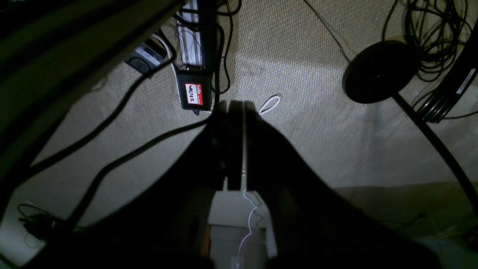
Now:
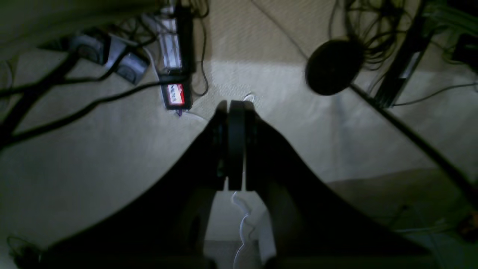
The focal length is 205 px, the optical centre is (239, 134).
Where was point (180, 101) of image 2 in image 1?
[197, 102]
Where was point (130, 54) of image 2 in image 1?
[144, 46]
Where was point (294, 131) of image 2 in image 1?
[319, 136]
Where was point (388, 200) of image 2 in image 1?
[405, 208]
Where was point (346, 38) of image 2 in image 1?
[403, 39]
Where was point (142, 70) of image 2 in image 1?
[157, 63]
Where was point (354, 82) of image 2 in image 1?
[399, 92]
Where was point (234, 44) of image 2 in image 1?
[265, 39]
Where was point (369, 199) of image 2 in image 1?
[385, 205]
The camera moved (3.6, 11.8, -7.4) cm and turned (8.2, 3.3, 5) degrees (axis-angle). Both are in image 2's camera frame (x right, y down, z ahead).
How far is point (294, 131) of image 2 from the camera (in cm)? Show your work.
Same point in image 1: (319, 136)
Lens distortion: small
Corrected for the turn = (319, 136) rotated by (-8.2, -3.3, -5) degrees = (307, 159)
Shift in y = 159 − 131 = 28 px
Pixels from centre = 159 − 134 = 25 px
Depth = (focal length × move down − pixels from centre × move ahead) / shift = (205 × 11.8 − 25 × (-7.4)) / 28 = (2419 − (-185)) / 28 = 2604 / 28 = 93.0 cm
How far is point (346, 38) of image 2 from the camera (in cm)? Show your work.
Same point in image 1: (403, 39)
Lens distortion: small
Corrected for the turn = (403, 39) rotated by (-8.2, -3.3, -5) degrees = (369, 64)
Shift in y = 64 − 38 = 26 px
Pixels from centre = 64 − 134 = -70 px
Depth = (focal length × move down − pixels from centre × move ahead) / shift = (205 × 11.8 − (-70) × (-7.4)) / 26 = (2419 − 518) / 26 = 1901 / 26 = 73.1 cm
